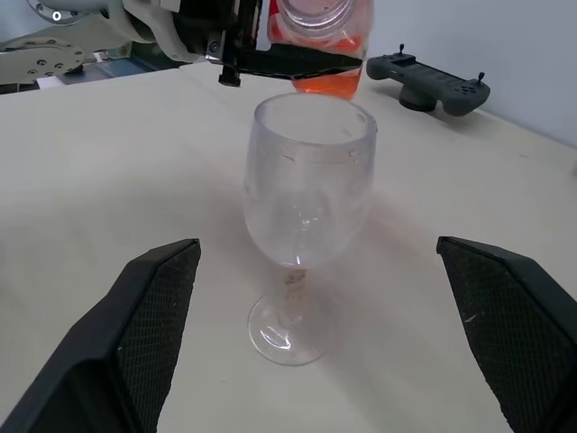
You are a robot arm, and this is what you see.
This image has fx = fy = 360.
Estimate the camera's range to pixel x=261, y=301. Report lengths in cm. Reply in plain English. About 29.1 centimeters.
Given pixel x=68, y=38 and pixel x=167, y=308, return the one farther from the camera. Reply in plain English. Pixel x=68, y=38 is deeper.
Tell me whether pixel x=380, y=384 is closer to the camera than pixel x=128, y=281. Yes or no? no
Out of pixel x=243, y=34 and pixel x=514, y=374, which one is the farther away? Reply in plain English. Pixel x=243, y=34 is further.
What distance is there between pixel x=243, y=34 and pixel x=167, y=308? Report lengths in cm. Reply in plain English. About 20.2 centimeters, straight-line.
